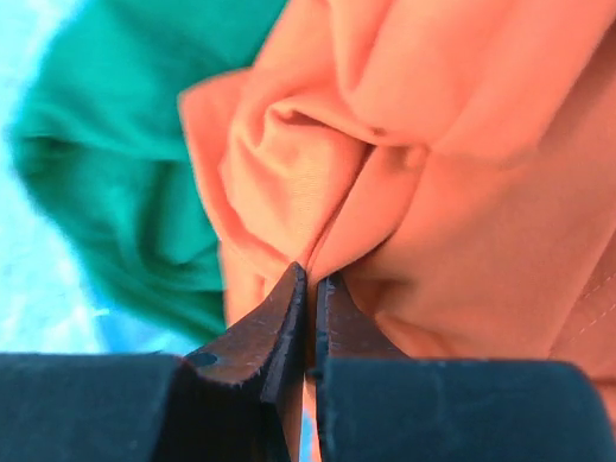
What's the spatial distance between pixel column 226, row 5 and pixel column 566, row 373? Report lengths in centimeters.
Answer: About 16.9 cm.
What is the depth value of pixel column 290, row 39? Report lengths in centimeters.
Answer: About 14.9 cm.
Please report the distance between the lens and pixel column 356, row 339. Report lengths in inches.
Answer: About 3.3 in.
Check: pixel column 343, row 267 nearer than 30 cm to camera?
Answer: Yes.
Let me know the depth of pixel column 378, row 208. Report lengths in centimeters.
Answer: About 12.7 cm.
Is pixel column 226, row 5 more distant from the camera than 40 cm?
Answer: No.
